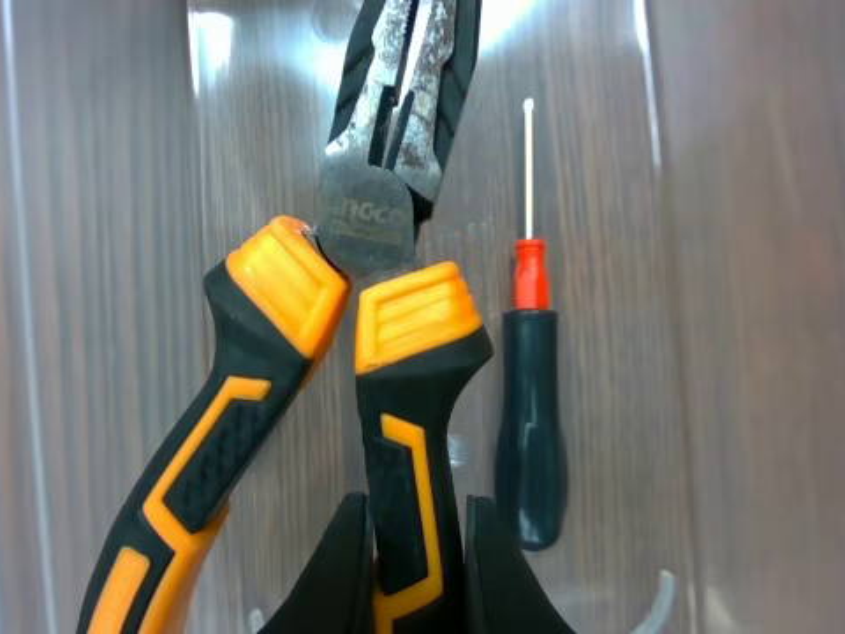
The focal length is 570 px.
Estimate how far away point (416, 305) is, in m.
0.081
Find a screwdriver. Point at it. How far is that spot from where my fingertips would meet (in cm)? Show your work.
Where the fingertips would meet: at (419, 524), depth ≈ 9.5 cm
Screwdriver: at (529, 441), depth ≈ 17.9 cm
Forward = object depth - fingertip depth = 17.9 - 9.5 = 8.4 cm
Right of the fingertips ≈ 3.4 cm
Down from the fingertips ≈ 0.5 cm
Total distance = √(forward² + right² + down²) = √(8.4² + 3.4² + 0.5²) = 9.1 cm
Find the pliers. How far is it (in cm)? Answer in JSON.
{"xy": [428, 590], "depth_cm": 7.9}
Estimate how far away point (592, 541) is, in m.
0.198
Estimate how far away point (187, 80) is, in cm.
19.8
